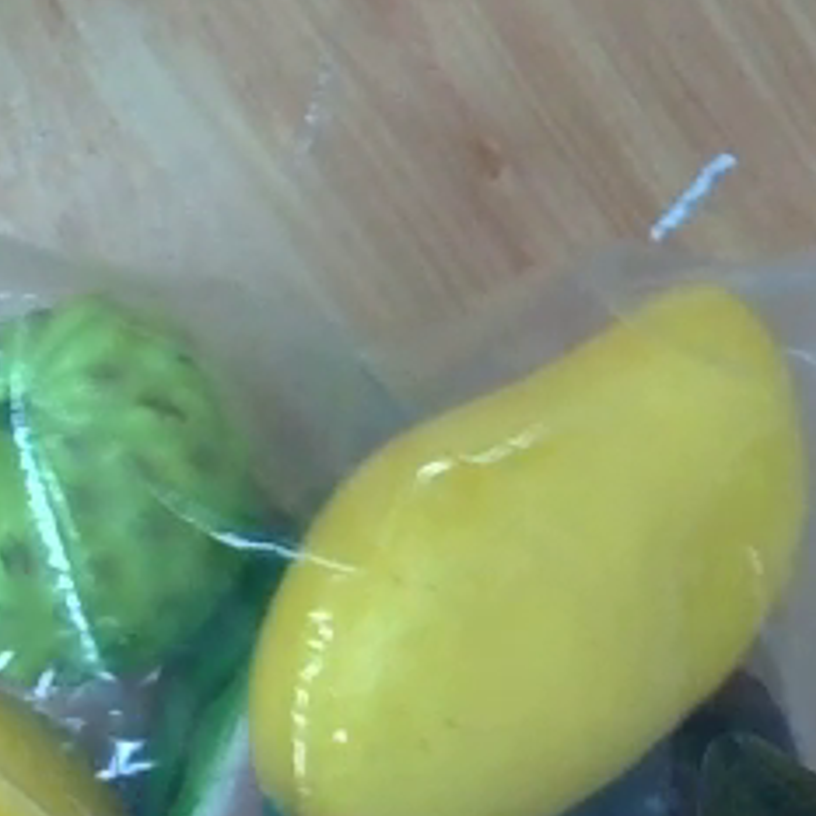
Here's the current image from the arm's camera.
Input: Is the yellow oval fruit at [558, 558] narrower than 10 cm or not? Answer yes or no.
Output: Yes.
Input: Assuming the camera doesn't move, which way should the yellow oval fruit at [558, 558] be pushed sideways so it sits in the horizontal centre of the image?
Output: Left.
